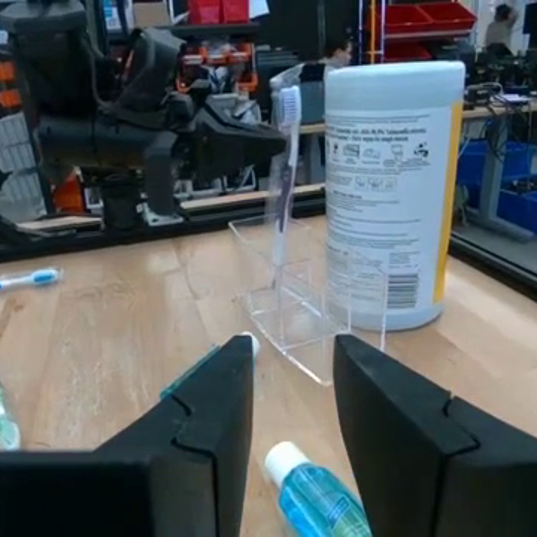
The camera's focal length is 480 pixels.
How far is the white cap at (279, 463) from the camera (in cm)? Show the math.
Real span ≈ 2.2 cm
Opposite edges: (268, 473), (298, 448)
Apparent span = √((298 − 268)² + (473 − 448)²) = 39 px
Depth = focal length × real span / apparent span = 480 × 2.2 / 39 = 27.1 cm
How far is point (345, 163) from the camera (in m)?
0.379
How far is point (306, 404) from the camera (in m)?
0.337
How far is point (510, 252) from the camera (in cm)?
266.5
